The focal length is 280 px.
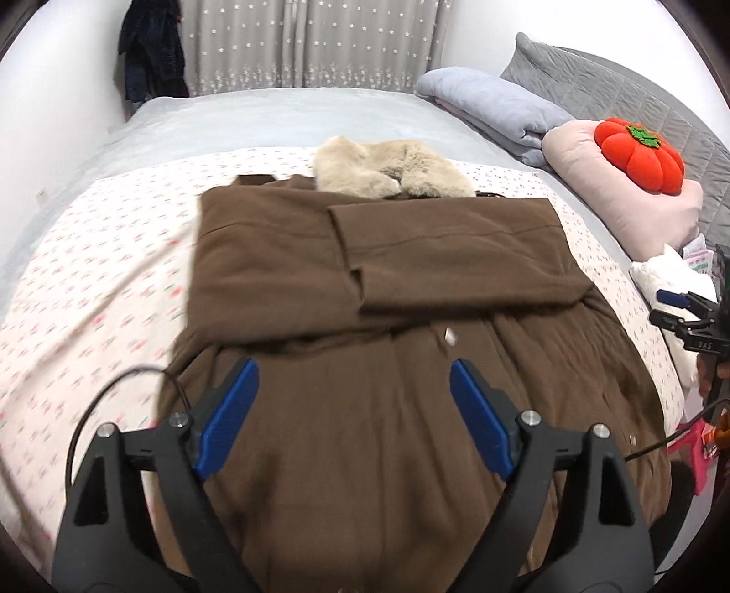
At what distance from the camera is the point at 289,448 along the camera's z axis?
16.2 cm

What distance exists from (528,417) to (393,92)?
1.509 metres

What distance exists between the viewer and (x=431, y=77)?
3.373 ft

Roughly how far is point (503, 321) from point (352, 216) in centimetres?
19.9

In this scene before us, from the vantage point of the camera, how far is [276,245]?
0.283 m

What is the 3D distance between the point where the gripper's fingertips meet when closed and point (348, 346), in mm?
98

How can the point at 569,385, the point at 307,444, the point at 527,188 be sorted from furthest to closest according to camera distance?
the point at 527,188, the point at 569,385, the point at 307,444

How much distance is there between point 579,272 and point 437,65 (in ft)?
8.202

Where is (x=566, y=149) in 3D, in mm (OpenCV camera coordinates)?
(677, -446, 608)

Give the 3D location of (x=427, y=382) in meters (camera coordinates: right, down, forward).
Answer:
(0.059, 0.073, 0.207)

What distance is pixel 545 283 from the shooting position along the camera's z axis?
10.89 inches

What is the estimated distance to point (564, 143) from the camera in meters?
0.611

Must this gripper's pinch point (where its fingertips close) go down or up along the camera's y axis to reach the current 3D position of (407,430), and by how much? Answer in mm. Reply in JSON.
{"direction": "down", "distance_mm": 66}

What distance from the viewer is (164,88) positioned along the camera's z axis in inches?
50.06

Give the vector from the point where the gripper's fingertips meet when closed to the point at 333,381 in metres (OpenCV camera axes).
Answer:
(-0.014, 0.034, 0.073)

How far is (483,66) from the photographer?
140.3cm

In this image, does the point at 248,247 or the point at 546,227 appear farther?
the point at 546,227

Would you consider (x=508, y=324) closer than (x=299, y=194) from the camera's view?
Yes

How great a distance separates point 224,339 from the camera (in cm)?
20.7

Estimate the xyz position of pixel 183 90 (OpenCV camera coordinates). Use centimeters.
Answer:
(-128.3, -150.7, 141.2)

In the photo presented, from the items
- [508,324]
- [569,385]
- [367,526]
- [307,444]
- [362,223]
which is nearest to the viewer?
[367,526]

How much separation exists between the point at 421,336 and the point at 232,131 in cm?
69.9

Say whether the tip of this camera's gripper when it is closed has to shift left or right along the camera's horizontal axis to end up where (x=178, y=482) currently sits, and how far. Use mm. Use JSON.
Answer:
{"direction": "left", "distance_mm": 42}

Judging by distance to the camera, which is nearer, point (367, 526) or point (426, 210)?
point (367, 526)

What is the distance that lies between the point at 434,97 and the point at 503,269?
127.5 centimetres

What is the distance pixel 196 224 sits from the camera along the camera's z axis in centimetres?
33.7

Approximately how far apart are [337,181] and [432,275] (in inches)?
6.92
